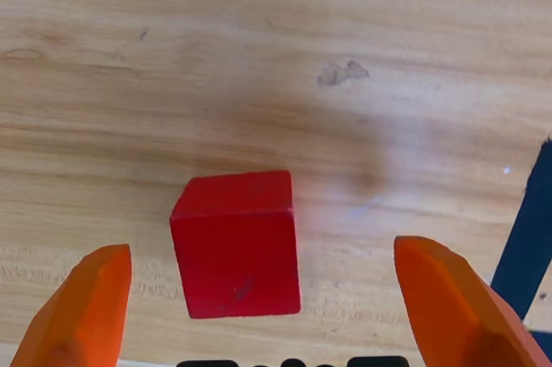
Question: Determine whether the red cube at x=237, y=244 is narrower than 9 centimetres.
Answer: yes

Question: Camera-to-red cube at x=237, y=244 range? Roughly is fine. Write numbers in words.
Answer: fourteen centimetres

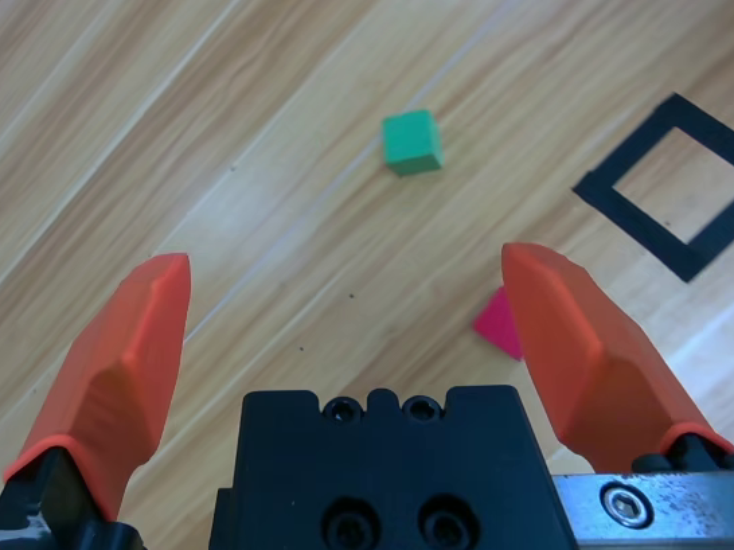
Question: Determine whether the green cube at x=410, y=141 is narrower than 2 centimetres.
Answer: no

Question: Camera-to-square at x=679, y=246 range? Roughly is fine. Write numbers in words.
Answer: thirty-eight centimetres

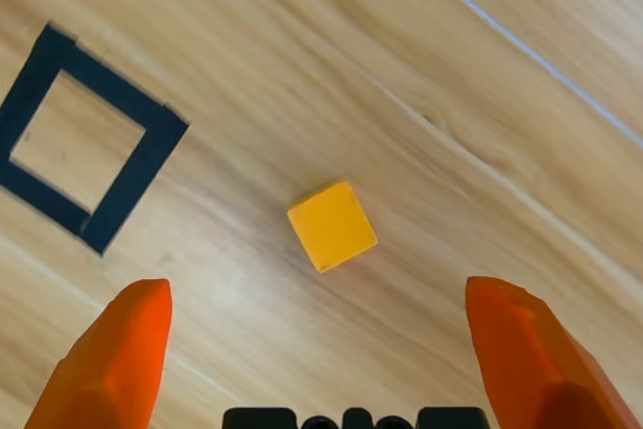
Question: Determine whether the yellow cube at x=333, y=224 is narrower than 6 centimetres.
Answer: yes

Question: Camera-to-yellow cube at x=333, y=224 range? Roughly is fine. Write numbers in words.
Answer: twenty-nine centimetres

